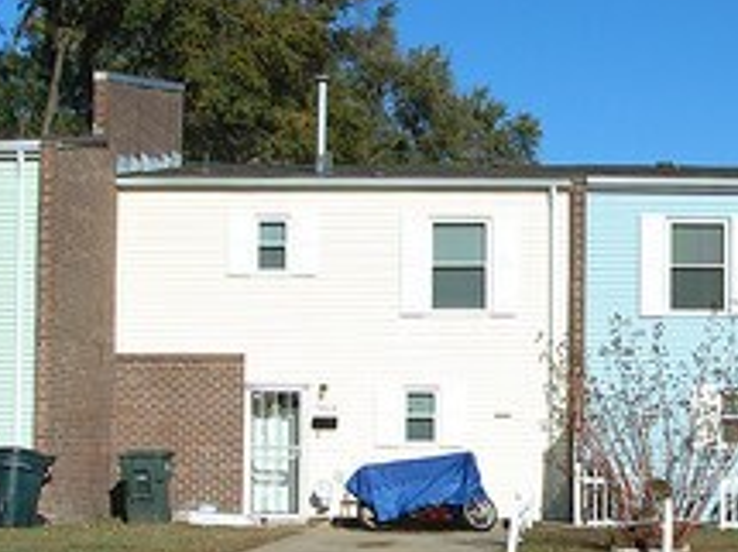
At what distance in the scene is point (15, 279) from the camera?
94.1 ft

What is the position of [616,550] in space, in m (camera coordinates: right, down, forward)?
(2.80, 3.12, 22.01)

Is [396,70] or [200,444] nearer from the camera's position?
[200,444]

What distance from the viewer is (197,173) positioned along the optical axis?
101 feet

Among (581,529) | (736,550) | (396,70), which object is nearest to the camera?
(736,550)

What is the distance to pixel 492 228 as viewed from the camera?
2956 cm

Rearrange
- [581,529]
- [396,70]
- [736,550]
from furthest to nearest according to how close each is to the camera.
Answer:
[396,70] → [581,529] → [736,550]

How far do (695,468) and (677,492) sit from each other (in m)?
1.42

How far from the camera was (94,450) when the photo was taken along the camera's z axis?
29156 millimetres

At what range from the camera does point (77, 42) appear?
47893 millimetres

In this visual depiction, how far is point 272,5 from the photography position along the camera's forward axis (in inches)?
1863

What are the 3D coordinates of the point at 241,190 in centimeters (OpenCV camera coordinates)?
(-191, -130, 3004)

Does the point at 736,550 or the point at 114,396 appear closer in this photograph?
the point at 736,550

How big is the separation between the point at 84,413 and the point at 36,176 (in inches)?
137

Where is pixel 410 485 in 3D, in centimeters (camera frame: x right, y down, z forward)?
(58, 293, 2738)

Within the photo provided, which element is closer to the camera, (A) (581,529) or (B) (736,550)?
(B) (736,550)

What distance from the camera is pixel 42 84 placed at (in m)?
48.3

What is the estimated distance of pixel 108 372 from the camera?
29799 millimetres

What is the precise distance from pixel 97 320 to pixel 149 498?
9.45ft

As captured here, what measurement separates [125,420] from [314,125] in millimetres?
16189

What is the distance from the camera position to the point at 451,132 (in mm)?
60950

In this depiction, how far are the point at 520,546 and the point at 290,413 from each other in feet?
24.7

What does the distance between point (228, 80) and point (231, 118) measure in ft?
2.81
